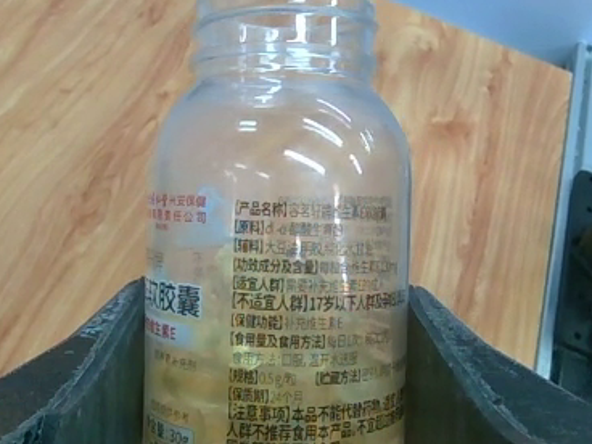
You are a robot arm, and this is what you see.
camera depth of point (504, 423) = 0.081 m.
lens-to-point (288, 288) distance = 0.112 m.
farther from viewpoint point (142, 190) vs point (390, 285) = Point (142, 190).
